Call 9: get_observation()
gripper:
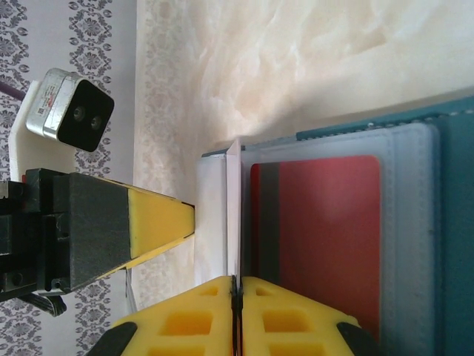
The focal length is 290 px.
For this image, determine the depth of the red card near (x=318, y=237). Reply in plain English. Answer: Around 8.9 cm.
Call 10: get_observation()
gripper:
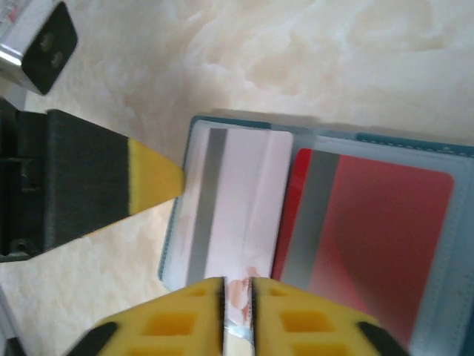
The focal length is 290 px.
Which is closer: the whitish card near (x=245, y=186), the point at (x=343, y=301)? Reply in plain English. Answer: Looks like the point at (x=343, y=301).
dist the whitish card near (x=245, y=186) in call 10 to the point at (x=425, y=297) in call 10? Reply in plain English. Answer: About 8.0 cm.
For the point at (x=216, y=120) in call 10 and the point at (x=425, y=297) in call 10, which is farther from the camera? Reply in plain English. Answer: The point at (x=216, y=120) in call 10 is further.
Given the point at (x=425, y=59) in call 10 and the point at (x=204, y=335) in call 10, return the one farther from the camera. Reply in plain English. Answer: It's the point at (x=425, y=59) in call 10.
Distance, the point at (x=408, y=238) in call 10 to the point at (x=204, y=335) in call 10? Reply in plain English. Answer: They're about 7.3 cm apart.
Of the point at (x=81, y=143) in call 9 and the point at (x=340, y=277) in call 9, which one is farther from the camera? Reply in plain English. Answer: That would be the point at (x=81, y=143) in call 9.
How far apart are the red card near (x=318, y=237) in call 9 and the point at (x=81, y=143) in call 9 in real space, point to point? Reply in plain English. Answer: Close to 17.1 cm.
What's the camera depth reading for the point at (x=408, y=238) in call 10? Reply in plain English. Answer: Maybe 9.5 cm.
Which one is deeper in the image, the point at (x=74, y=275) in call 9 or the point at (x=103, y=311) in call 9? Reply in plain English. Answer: Looks like the point at (x=103, y=311) in call 9.
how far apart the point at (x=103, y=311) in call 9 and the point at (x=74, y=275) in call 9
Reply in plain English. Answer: They're about 60.3 cm apart.
